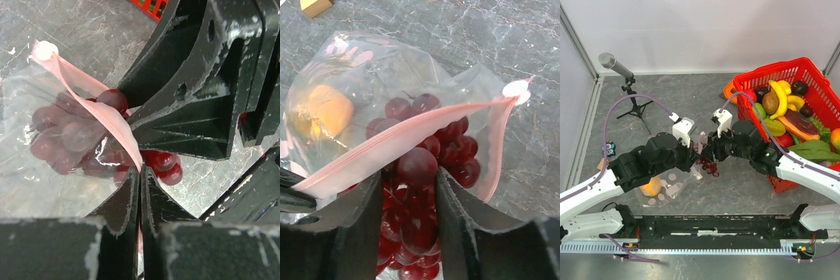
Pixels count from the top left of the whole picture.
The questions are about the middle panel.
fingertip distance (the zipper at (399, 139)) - 31 mm
